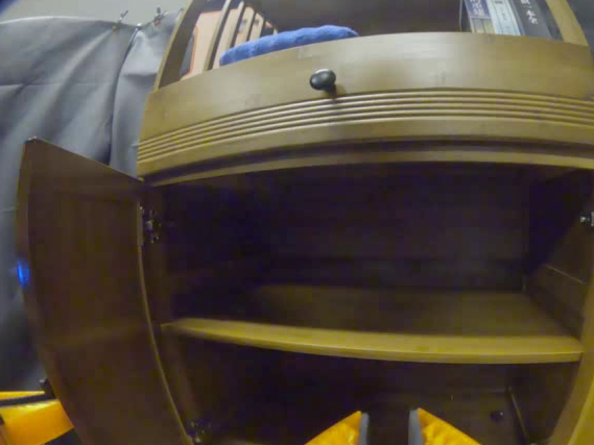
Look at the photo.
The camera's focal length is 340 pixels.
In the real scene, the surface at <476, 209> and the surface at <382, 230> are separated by 0.181 m, point to point.
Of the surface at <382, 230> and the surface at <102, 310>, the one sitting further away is the surface at <382, 230>.
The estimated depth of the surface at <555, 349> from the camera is 0.240 m.
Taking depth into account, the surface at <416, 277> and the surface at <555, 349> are 0.342 m apart.
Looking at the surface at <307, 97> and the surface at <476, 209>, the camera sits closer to the surface at <307, 97>.
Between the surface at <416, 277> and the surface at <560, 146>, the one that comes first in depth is the surface at <560, 146>.
